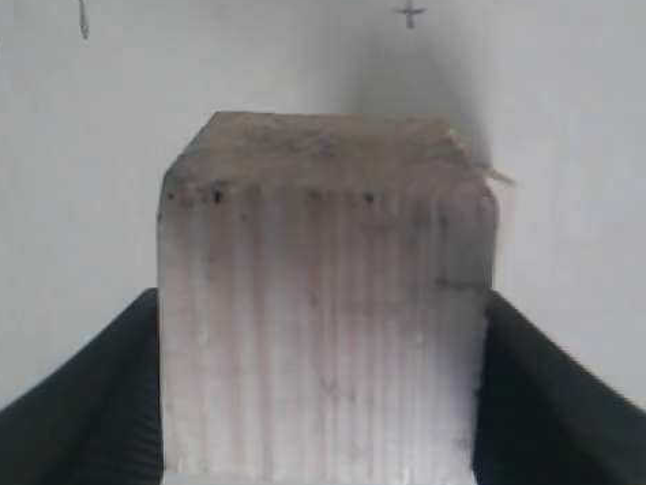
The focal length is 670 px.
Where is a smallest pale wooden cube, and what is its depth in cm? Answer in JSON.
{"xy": [326, 243], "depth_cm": 8.9}
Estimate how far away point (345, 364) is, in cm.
9.3
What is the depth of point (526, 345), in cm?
9.2
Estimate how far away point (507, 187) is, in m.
0.213
